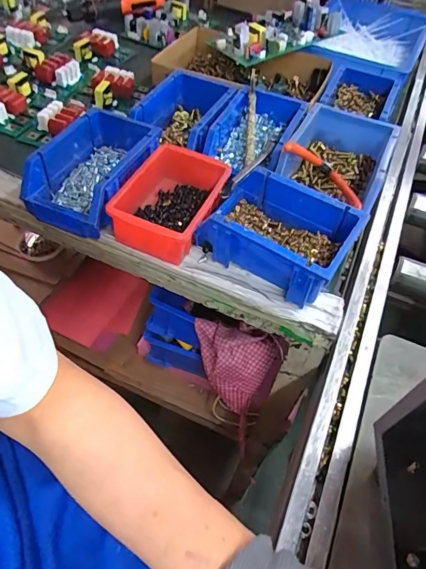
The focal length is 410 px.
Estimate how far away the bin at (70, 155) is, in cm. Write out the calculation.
Endpoints: (115, 113), (48, 223)
True size ≈ 15.7 cm
Apparent size = sqrt((115 - 48)^2 + (223 - 113)^2) = 129 px
Depth = focal length * true size / apparent size = 410 * 15.7 / 129 = 49.9 cm
